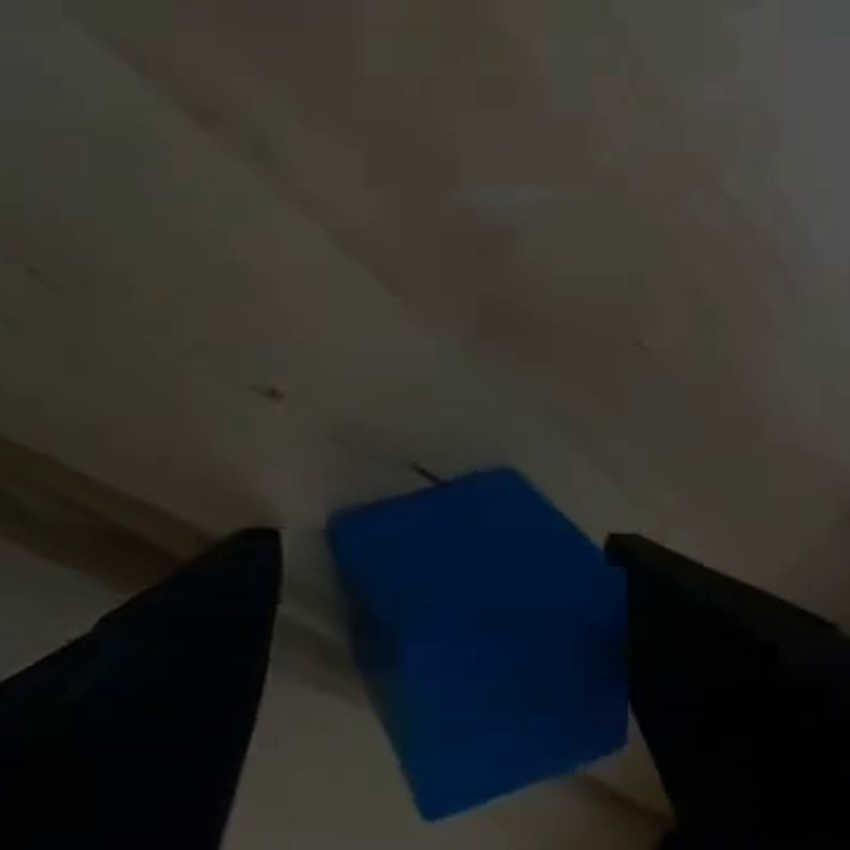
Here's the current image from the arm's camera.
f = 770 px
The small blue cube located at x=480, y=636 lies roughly 22 millimeters from the fingertips.
